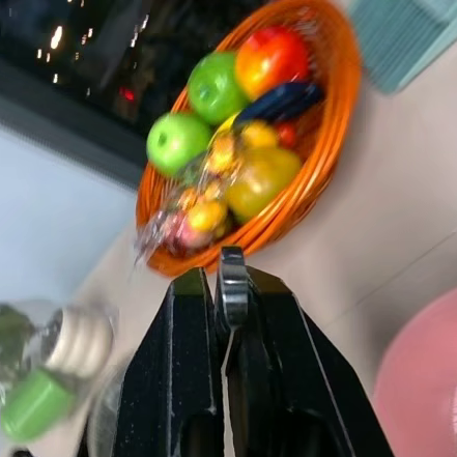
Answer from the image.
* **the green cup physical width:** 3.6 inches
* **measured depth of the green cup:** 20.5 inches
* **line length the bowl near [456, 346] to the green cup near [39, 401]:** 18.5 inches
